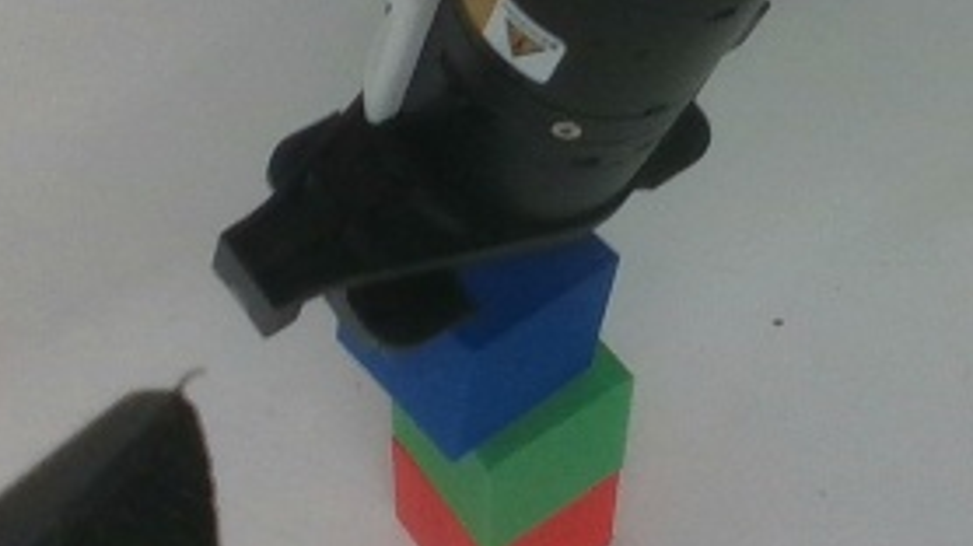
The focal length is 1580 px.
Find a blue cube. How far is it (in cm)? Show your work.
Location: (477, 379)
Edges: (394, 396), (606, 296)
Apparent size = √((606 − 394)² + (396 − 296)²) = 234 px
Actual size ≈ 6.3 cm
Depth = focal length × actual size / apparent size = 1580 × 6.3 / 234 = 42.5 cm
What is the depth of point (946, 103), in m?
0.65
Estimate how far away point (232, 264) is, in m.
0.33
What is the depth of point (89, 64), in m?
0.65
